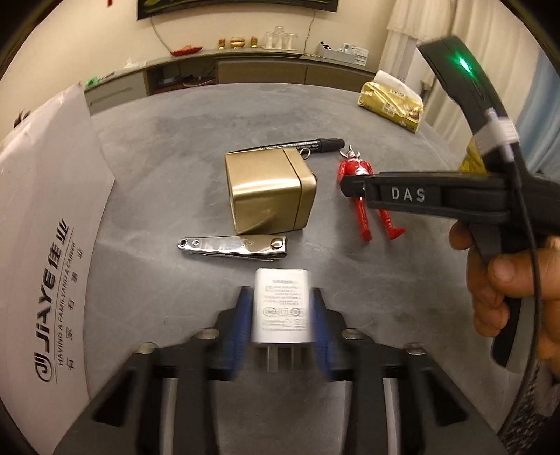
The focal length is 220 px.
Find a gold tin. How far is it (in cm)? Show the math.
Pixel: (267, 190)
Edge pixels: (229, 195), (316, 186)
Size in the image = √((316 − 229)² + (195 − 186)²) = 87 px
True size ≈ 5.2 cm
Distance from the camera = focal length × true size ÷ size in the image = 220 × 5.2 ÷ 87 = 13.1 cm
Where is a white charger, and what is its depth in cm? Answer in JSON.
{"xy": [281, 309], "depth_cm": 10.5}
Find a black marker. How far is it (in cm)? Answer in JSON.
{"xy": [316, 144], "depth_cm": 21.9}
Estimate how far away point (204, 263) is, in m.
0.140
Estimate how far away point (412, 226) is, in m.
0.179
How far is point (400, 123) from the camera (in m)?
0.329
